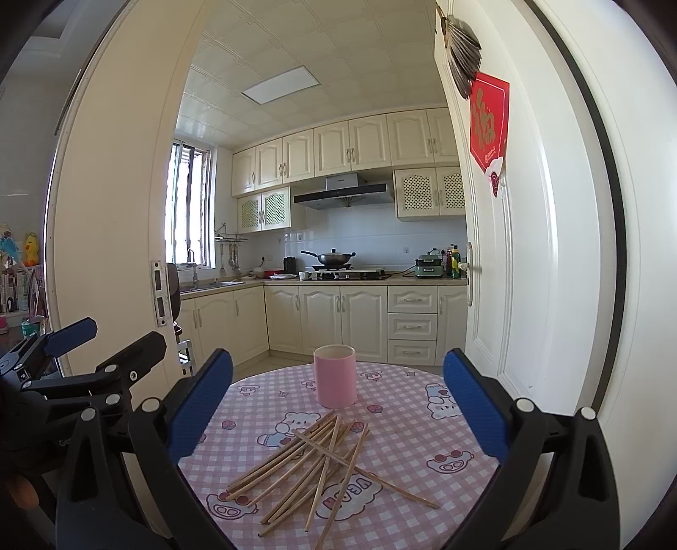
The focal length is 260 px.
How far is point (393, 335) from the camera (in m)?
2.053
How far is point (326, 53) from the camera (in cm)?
125.1
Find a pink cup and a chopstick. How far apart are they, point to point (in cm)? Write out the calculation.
Pink cup: at (334, 367), depth ≈ 45.1 cm
Chopstick: at (334, 457), depth ≈ 29.7 cm
Offset in the image plane ≈ 8.6 cm
Depth offset = 45.1 − 29.7 = 15.4 cm
Distance = √(offset in the image plane² + depth offset²) = √(8.6² + 15.4²) = 17.6 cm
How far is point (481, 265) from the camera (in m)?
0.821
